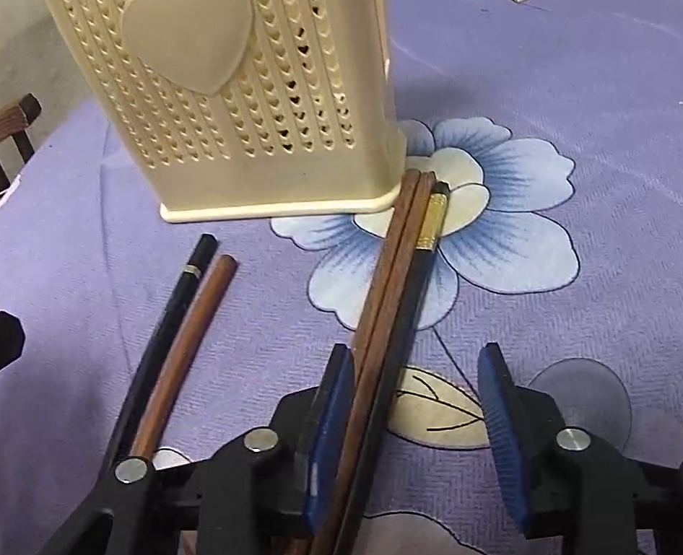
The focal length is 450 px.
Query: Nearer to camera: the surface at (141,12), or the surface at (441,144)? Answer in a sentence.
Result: When the surface at (141,12) and the surface at (441,144) are compared by distance to the camera, the closer is the surface at (141,12).
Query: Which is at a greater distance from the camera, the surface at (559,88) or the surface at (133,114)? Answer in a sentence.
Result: Of the surface at (559,88) and the surface at (133,114), the one with the larger depth is the surface at (559,88).
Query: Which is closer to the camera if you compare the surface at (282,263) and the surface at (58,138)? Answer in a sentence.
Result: When the surface at (282,263) and the surface at (58,138) are compared by distance to the camera, the closer is the surface at (282,263).
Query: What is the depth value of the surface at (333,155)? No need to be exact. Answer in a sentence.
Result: From where the picture was taken, the surface at (333,155) is about 182 millimetres away.
